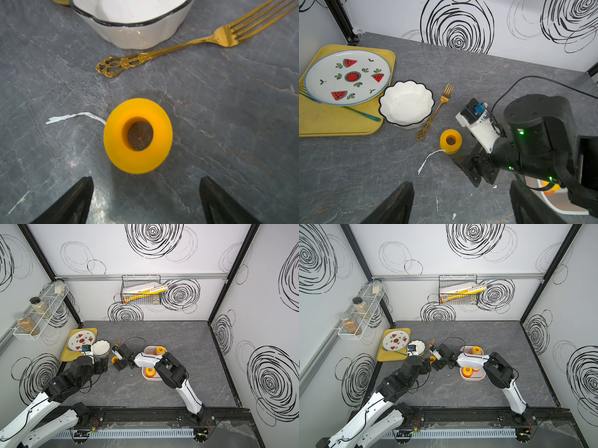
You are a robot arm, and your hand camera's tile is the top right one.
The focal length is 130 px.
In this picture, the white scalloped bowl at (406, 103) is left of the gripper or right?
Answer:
left
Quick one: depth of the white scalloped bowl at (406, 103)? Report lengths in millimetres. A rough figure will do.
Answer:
375 millimeters
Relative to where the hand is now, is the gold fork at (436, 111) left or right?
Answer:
left
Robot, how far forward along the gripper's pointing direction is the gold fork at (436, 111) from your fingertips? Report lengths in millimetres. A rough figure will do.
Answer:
288 millimeters
